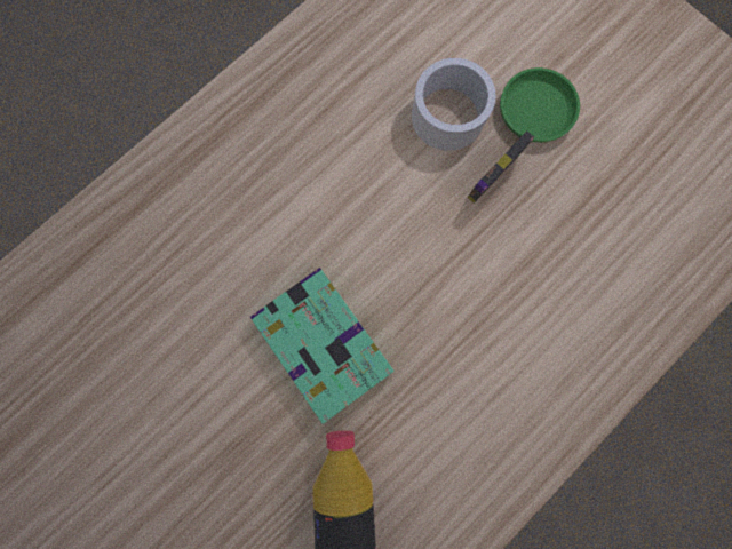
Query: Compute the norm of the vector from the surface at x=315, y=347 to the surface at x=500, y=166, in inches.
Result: 11.5 in
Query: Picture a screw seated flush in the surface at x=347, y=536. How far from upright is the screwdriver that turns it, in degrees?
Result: 9 degrees
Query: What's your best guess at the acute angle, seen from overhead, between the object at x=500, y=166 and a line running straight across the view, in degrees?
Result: 47 degrees
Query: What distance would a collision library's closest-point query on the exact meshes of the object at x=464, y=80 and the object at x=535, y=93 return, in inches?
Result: 0.6 in
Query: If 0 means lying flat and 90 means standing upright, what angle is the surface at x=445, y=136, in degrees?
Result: 89 degrees
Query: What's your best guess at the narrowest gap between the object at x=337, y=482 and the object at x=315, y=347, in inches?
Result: 0.4 in
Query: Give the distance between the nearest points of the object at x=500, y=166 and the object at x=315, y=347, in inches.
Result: 7.8 in
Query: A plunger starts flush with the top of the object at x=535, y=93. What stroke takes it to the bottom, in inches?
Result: 0.5 in
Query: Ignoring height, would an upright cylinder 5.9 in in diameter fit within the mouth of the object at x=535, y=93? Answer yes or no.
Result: No
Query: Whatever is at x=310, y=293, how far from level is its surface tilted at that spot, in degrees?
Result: 0 degrees
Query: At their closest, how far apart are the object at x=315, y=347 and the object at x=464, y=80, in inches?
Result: 8.2 in
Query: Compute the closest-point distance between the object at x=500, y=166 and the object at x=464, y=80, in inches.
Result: 1.7 in
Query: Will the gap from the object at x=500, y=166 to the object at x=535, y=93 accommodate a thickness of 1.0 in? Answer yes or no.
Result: No
